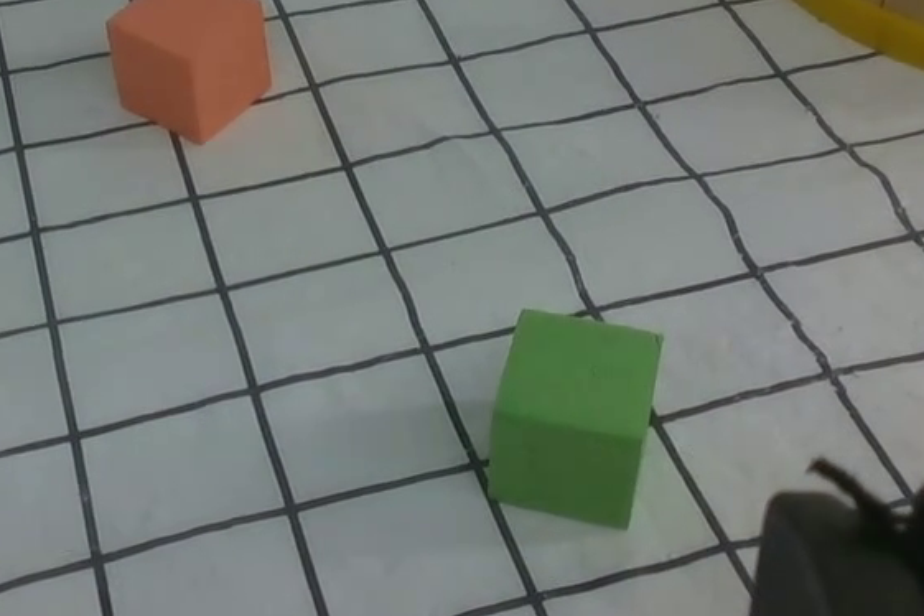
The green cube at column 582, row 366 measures 3.4 centimetres across.
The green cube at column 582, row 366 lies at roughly 34.8 centimetres from the camera.
